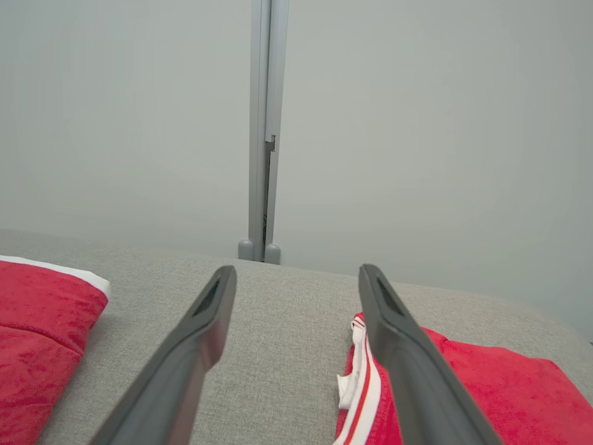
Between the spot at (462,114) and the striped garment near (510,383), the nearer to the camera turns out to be the striped garment near (510,383).
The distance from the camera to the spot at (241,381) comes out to 22.9 cm.
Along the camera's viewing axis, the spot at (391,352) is 7.9 cm out.
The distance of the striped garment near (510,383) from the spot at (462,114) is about 62.9 cm.
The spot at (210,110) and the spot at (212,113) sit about 0.7 cm from each other.
